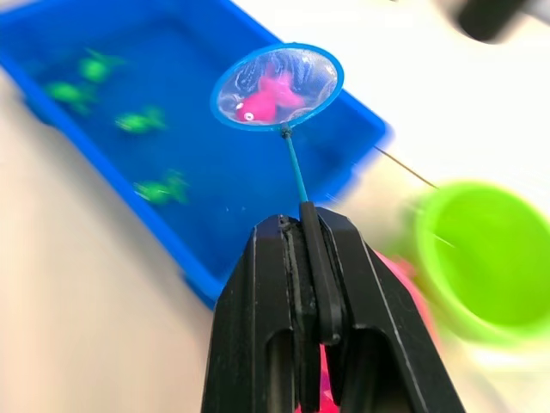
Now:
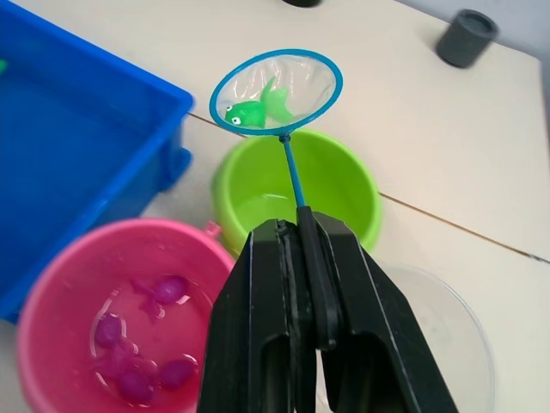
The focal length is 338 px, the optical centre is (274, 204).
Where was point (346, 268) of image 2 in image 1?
on the gripper
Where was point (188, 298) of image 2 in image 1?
hidden
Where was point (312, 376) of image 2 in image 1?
on the gripper
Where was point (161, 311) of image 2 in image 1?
hidden
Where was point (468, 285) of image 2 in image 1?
out of view
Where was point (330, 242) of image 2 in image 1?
on the gripper
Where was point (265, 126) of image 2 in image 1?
moved
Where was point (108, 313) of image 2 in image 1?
hidden
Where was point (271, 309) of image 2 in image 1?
on the gripper
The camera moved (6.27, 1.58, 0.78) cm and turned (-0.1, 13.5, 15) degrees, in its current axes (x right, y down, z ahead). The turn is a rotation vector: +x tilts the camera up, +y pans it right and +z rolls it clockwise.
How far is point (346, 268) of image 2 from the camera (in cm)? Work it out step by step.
Match in image 1: it moves with the camera, so can't triangulate
Depth: about 6.5 cm
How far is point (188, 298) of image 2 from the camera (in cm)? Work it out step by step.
Match in image 1: hidden, so can't triangulate
Depth: about 24.0 cm
